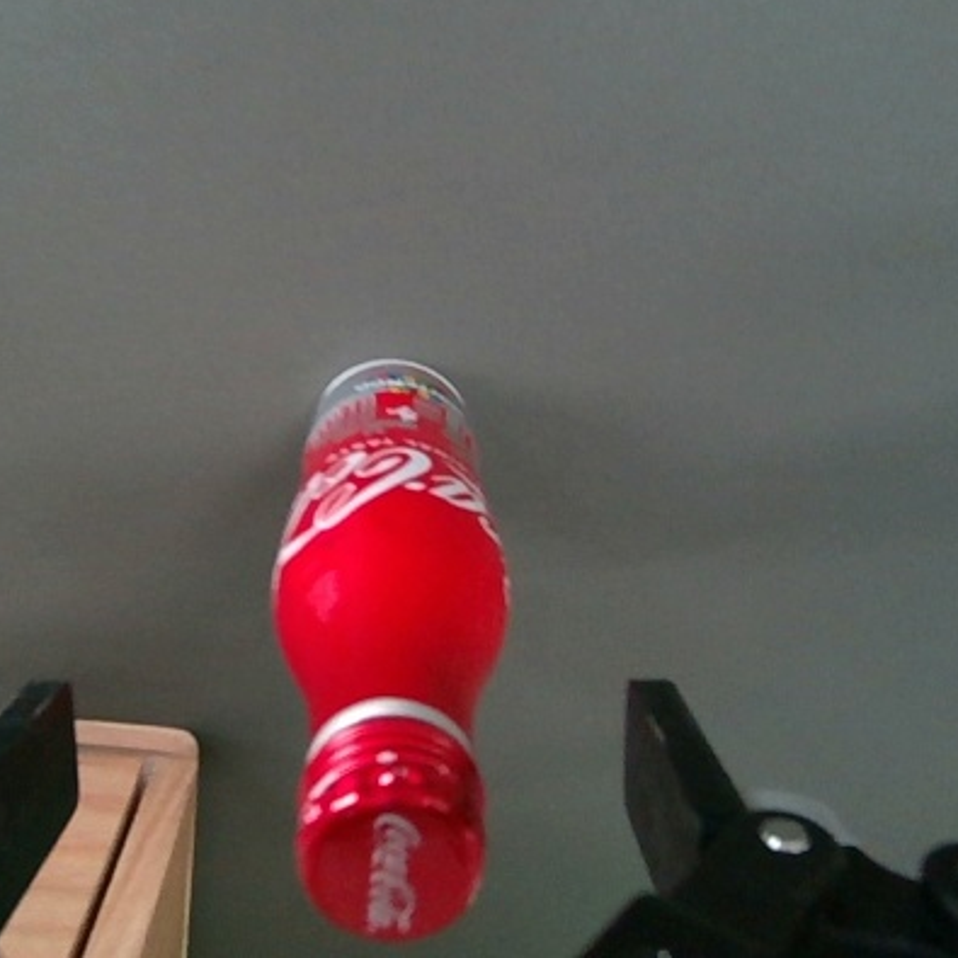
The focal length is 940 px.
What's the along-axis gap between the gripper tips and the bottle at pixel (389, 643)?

0.6 centimeters

